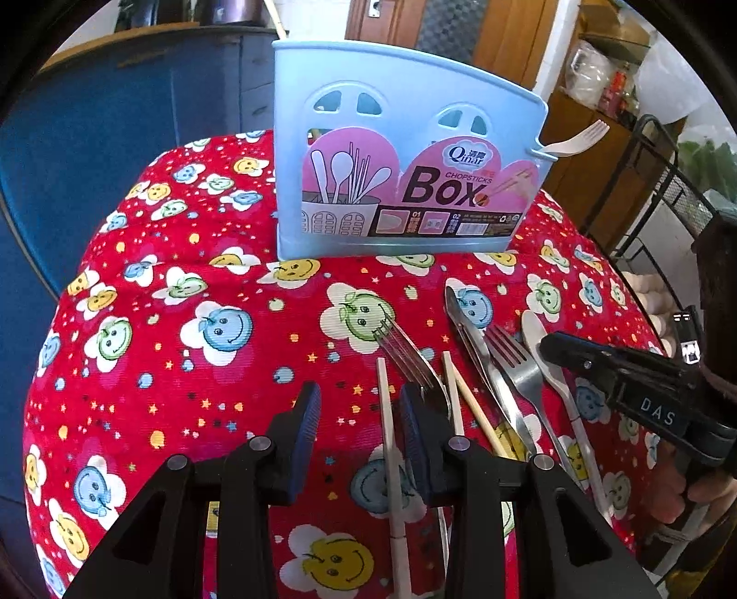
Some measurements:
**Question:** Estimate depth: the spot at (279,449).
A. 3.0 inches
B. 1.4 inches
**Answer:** A.

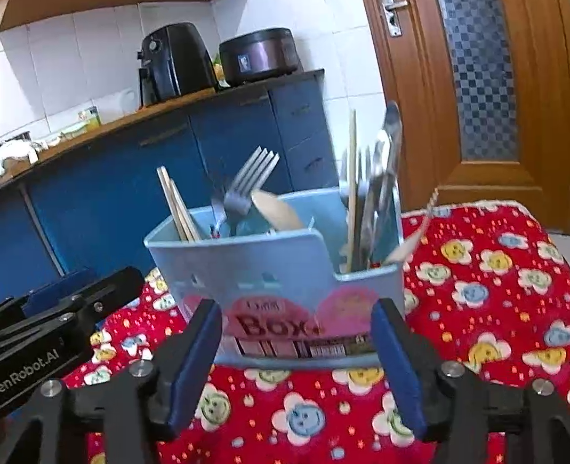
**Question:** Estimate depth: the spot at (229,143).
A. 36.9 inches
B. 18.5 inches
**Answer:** A.

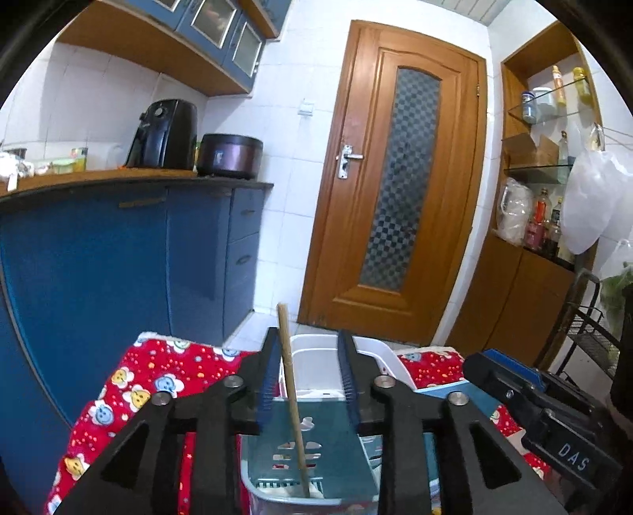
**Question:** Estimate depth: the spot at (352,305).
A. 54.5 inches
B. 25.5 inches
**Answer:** A.

